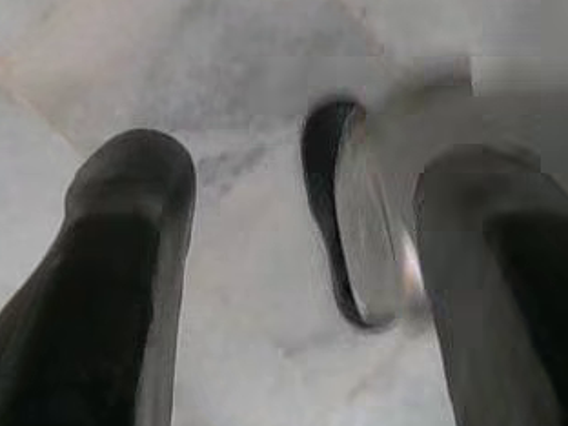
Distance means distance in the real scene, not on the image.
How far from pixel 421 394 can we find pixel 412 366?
0.025m

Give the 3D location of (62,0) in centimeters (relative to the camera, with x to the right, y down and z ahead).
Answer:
(-18.2, -17.5, 57.5)

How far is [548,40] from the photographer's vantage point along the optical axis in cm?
59.0

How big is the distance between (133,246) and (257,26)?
535mm

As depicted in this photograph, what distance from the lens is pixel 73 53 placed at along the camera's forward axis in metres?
0.582

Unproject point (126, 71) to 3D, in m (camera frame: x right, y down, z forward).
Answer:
(-0.130, -0.117, 0.585)

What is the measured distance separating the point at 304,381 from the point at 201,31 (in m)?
0.305

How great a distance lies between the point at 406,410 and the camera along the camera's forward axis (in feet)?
2.076

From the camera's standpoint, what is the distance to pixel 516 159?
9.1 centimetres

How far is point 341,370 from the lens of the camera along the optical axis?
0.628m

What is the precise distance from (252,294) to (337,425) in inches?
5.27

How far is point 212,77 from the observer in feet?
1.928

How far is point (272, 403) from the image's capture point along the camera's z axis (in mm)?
632

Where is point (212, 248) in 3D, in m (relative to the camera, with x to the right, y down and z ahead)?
(-0.061, 0.029, 0.610)

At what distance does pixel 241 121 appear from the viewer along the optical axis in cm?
59.4

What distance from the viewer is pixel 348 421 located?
0.634m

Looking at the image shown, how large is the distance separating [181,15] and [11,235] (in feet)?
0.767
